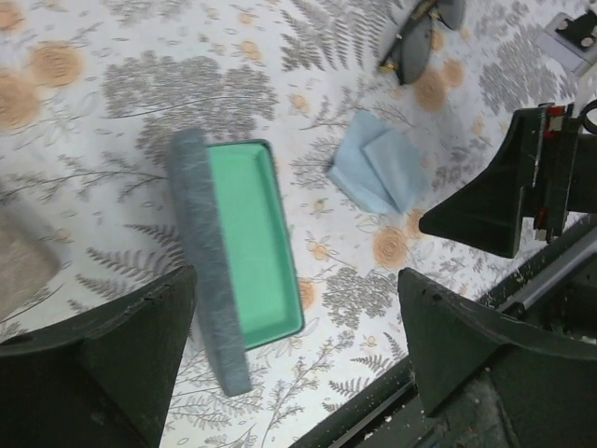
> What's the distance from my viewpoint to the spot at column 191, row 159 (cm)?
Approximately 20.2 cm.
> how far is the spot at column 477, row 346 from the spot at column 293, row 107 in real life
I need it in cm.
They're about 27.4 cm apart.
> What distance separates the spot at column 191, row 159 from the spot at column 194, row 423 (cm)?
That's roughly 21.0 cm.
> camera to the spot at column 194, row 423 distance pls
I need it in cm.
I'd say 28.3 cm.
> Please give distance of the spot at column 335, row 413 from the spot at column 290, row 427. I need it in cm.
I'd say 4.5 cm.
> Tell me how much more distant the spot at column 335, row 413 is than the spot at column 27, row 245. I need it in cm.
By about 12.3 cm.
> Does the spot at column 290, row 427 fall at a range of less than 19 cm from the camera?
No
